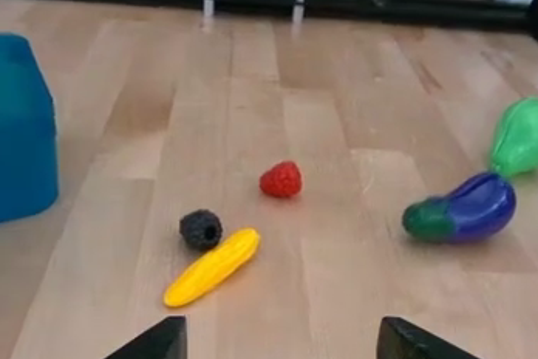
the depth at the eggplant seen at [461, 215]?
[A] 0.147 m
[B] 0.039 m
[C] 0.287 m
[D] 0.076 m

C

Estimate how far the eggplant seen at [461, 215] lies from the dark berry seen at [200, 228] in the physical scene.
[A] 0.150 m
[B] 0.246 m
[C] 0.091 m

A

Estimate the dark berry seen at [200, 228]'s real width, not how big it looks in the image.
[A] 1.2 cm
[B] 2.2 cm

B

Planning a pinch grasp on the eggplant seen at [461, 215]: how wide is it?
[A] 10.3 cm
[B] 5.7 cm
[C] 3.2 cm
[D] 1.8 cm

C

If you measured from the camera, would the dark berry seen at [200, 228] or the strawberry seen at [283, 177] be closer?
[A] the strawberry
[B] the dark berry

B

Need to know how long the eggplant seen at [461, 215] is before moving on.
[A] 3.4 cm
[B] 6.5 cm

B

